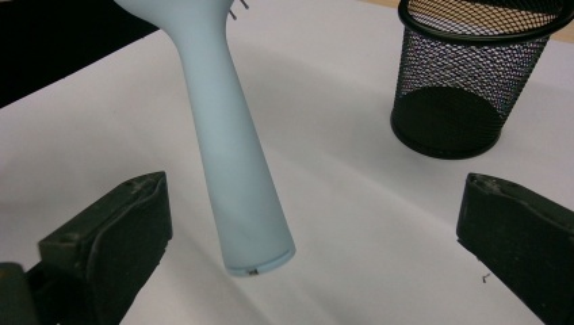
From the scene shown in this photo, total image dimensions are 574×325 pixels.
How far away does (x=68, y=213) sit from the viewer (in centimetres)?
24.8

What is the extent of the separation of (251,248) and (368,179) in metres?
0.136

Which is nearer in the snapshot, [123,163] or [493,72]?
[493,72]

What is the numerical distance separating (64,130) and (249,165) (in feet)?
1.051

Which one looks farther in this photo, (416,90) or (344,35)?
(344,35)

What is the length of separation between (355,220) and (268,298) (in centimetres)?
7.6

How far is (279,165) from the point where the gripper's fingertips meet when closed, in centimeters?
13.3

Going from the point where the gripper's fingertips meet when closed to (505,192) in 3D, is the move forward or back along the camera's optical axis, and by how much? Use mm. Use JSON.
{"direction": "back", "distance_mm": 44}

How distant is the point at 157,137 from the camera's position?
29.5cm

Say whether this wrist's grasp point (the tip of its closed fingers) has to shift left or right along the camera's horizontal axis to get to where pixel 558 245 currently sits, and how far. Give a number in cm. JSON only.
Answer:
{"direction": "right", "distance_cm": 4.6}

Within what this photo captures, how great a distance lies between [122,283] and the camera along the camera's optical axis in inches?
2.47

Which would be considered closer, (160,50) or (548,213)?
(548,213)

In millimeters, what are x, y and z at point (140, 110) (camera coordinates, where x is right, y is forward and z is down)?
(-165, 330, -58)

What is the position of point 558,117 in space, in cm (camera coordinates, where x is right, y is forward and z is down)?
(21.1, 22.7, -3.5)

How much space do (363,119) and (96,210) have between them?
23.3 centimetres

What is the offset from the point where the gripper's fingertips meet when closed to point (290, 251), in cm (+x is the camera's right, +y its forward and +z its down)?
(-0.7, 0.2, 2.8)

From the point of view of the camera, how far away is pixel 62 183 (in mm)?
273

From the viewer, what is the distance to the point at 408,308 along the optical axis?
162 millimetres

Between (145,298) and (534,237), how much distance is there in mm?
206

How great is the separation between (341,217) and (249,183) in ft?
0.360

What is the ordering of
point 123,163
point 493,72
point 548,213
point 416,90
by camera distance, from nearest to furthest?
point 548,213 < point 493,72 < point 416,90 < point 123,163

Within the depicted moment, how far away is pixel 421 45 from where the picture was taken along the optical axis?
6.83 inches

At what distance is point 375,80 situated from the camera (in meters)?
0.296

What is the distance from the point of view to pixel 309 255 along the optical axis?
19.1 cm

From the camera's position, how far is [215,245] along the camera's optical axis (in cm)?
20.6

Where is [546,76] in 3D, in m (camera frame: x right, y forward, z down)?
(0.229, 0.258, -0.076)

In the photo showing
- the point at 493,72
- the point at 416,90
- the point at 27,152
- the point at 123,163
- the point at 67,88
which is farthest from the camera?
the point at 67,88
